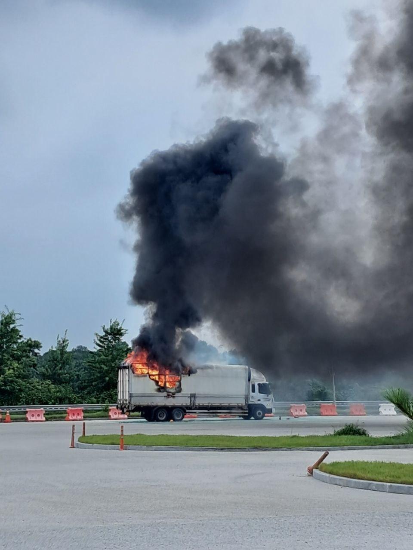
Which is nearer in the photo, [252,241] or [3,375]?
[252,241]

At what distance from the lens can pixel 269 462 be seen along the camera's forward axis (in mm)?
16391

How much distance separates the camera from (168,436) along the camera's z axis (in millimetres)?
23109

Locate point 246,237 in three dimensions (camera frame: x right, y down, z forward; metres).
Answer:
(2.39, -2.21, 41.19)

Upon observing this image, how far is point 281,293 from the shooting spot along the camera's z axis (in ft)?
140

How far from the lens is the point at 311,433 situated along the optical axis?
91.0 feet

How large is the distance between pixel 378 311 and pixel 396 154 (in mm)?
8825

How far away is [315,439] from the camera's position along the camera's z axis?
2155 centimetres

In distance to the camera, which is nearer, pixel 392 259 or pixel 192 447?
pixel 192 447

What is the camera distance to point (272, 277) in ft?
141

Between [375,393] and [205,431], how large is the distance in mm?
51347

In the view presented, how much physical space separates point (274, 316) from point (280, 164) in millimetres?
9320

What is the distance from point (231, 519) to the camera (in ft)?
28.6

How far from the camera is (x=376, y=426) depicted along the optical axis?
3409cm

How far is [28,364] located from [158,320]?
17.9 m

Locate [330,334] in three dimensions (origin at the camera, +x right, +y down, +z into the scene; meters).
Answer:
(7.17, 3.45, 40.25)

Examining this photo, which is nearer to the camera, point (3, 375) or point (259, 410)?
point (259, 410)

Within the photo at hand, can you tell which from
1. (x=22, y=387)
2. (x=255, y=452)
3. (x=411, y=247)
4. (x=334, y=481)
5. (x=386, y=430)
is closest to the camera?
(x=334, y=481)

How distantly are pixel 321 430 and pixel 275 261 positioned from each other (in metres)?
14.3

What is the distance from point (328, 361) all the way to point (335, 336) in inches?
87.1

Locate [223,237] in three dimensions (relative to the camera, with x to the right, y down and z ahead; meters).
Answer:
(1.01, -2.21, 41.28)

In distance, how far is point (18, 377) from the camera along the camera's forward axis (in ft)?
173

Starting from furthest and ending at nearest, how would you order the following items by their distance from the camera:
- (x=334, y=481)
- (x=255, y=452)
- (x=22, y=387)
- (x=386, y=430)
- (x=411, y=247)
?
(x=22, y=387) → (x=411, y=247) → (x=386, y=430) → (x=255, y=452) → (x=334, y=481)
